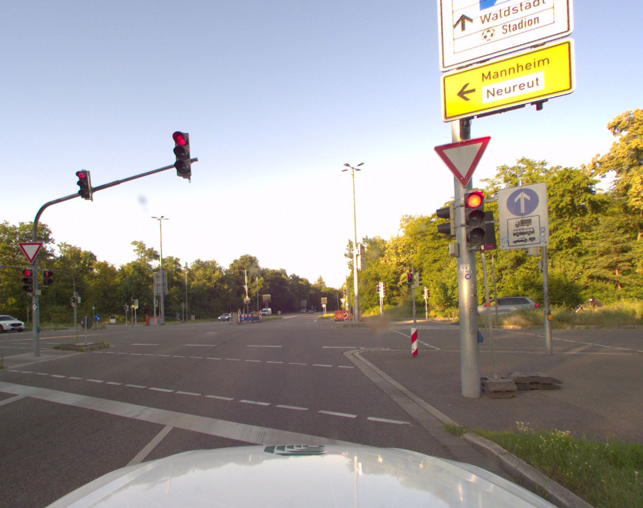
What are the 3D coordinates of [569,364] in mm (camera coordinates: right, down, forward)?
(5369, 2411, 8354)

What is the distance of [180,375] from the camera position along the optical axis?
7.71m

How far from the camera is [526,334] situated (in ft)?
49.5

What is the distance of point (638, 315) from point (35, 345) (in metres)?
28.8

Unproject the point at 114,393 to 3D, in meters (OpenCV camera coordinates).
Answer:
(-3.81, 2.50, 6.19)

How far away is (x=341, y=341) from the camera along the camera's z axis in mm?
14363

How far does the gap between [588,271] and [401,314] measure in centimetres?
1955

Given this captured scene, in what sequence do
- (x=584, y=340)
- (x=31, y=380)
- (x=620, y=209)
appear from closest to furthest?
(x=31, y=380), (x=584, y=340), (x=620, y=209)

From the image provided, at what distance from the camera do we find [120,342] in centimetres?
1685

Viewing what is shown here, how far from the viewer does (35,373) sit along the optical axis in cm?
824

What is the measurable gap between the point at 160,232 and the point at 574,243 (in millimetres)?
50215

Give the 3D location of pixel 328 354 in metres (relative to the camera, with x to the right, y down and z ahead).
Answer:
(0.16, 3.00, 10.84)

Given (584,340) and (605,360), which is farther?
(584,340)

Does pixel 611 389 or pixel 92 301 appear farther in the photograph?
pixel 92 301

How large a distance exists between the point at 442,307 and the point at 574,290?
63.3 feet

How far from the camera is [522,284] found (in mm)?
39463

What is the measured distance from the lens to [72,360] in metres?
10.7

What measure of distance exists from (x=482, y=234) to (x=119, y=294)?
224 feet

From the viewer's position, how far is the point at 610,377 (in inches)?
269

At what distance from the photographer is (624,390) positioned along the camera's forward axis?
231 inches

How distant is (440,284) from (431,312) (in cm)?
344

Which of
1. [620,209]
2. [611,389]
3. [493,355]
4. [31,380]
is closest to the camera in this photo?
[611,389]

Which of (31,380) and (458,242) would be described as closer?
(458,242)
